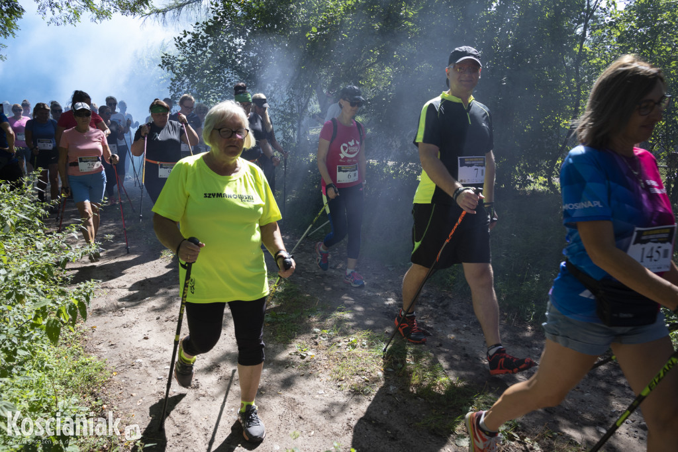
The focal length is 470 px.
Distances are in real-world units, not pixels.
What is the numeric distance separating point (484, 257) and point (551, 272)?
280cm

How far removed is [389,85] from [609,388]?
6.44m

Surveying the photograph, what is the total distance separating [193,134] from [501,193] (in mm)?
5437

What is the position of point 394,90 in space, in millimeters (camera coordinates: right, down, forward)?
(1018, -2488, 8672)

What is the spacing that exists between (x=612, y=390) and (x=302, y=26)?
9144 mm

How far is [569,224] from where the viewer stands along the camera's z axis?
7.22 feet

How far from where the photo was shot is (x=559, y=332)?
2.23 m

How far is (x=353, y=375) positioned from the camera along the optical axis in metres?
3.86

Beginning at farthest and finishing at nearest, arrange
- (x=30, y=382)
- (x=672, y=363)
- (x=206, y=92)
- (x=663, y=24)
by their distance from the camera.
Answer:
(x=206, y=92) > (x=663, y=24) > (x=30, y=382) > (x=672, y=363)

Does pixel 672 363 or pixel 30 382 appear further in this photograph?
pixel 30 382

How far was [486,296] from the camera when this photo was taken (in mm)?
3717

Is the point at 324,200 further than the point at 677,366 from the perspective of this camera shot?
Yes

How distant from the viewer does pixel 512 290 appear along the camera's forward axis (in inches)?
225

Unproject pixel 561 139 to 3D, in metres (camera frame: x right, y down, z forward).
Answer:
(3.95, -1.53, 8.38)

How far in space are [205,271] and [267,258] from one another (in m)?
4.36

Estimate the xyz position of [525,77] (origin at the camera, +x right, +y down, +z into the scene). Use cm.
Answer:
(313, -249, 789)

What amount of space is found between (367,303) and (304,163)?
5.47 meters

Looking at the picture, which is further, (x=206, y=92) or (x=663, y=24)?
(x=206, y=92)

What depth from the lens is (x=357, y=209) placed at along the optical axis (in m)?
5.85

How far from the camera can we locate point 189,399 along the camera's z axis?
137 inches

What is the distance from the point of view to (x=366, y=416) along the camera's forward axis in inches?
133

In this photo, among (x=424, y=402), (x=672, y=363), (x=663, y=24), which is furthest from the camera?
(x=663, y=24)

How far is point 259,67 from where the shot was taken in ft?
39.8
